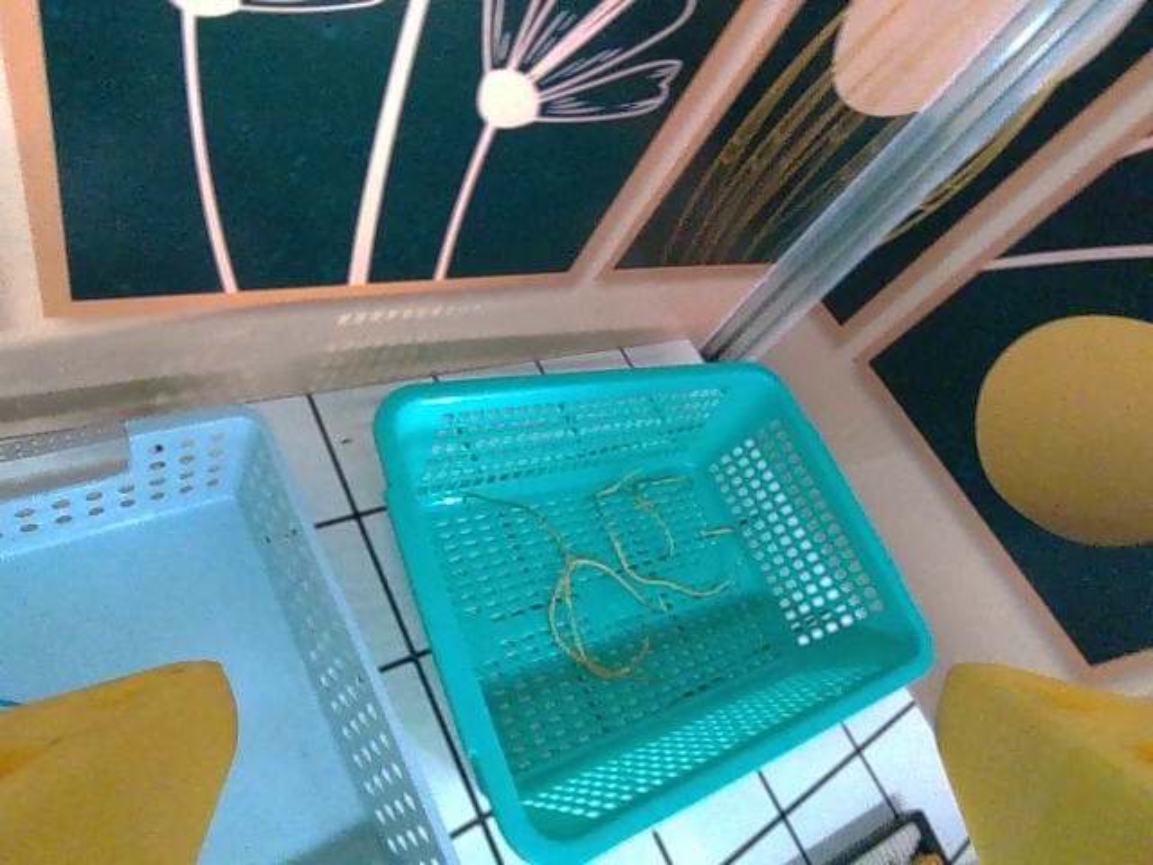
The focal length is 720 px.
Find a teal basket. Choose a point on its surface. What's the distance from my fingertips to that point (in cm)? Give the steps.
Where the fingertips would meet: pixel (583, 696), depth ~ 9.4 cm
Teal basket: pixel (820, 523), depth ~ 55.8 cm
Forward = object depth - fingertip depth = 55.8 - 9.4 = 46.4 cm
Right of the fingertips ~ 19.3 cm
Down from the fingertips ~ 3.4 cm
Straight-line distance = sqrt(forward**2 + right**2 + down**2) = sqrt(46.4**2 + 19.3**2 + 3.4**2) = 50.4 cm
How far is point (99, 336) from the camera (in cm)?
36.5
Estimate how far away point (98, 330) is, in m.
0.361
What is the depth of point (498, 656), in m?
0.460
